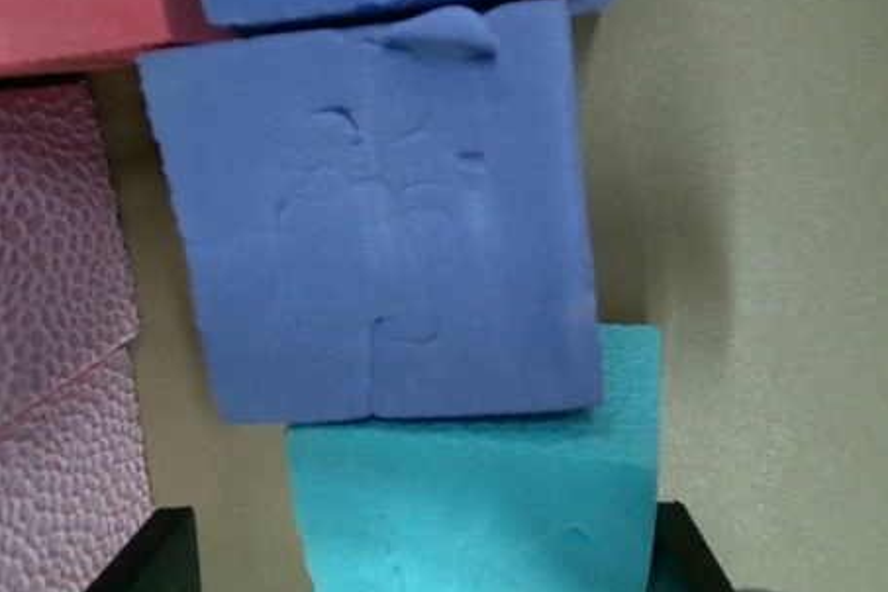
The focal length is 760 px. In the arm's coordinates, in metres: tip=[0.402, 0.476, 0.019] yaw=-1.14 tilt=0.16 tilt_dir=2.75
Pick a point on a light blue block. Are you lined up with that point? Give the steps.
Light blue block: pixel (479, 551)
Spot straight below the gripper: (423, 516)
Error right in the image ≈ 0.015 m
Error up in the image ≈ 0.019 m (measured in the arm's xy plane; from this camera angle, the point appears below the landing spot)
Image right, in the arm's axes = (cos(yaw), sin(yaw)) = (cos(-1.14), sin(-1.14)) = (0.418, -0.909)
Image up, in the arm's axes = (-sin(yaw), cos(yaw)) = (0.909, 0.418)
Move = error right × image right + error up × image up = 0.015 × (0.418, -0.909) + 0.019 × (0.909, 0.418) = (0.024, -0.006) m
New position = tip + move = (0.402, 0.476) + (0.024, -0.006) = (0.426, 0.470) m
Distance to move = √(0.024² + (-0.006)²) = 0.025 m
Lined up (within 0.02 m)? 0.025 ≥ 0.02, so no
